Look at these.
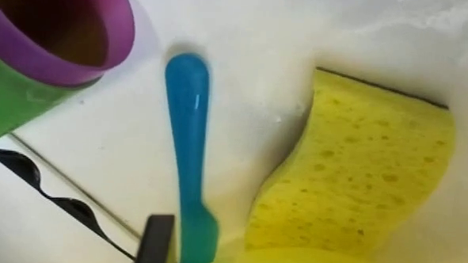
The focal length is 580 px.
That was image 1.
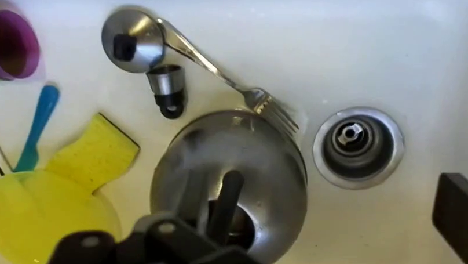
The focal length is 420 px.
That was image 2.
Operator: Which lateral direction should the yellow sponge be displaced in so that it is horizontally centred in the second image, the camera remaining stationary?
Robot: right
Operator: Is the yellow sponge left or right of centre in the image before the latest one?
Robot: right
